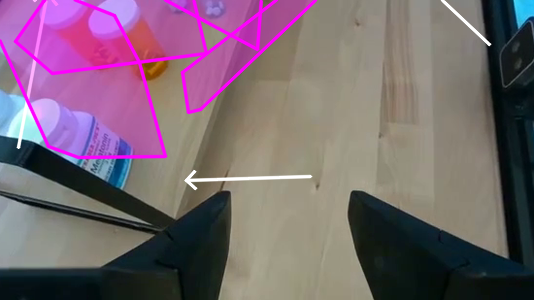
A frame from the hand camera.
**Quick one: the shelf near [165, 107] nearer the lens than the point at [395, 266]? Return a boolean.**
false

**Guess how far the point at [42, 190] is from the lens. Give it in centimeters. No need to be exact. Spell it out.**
twenty-eight centimetres

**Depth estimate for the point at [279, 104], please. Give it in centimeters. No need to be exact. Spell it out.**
thirty-three centimetres

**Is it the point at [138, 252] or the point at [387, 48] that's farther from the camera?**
the point at [387, 48]

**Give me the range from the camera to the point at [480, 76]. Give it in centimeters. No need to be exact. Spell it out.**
thirty-one centimetres

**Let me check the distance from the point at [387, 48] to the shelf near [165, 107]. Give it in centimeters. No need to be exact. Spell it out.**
twenty-four centimetres

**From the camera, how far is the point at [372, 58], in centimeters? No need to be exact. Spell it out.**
thirty-four centimetres

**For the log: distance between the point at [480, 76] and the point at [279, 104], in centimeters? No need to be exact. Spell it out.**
twenty centimetres

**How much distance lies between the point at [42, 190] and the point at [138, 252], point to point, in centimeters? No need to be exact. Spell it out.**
twenty-eight centimetres

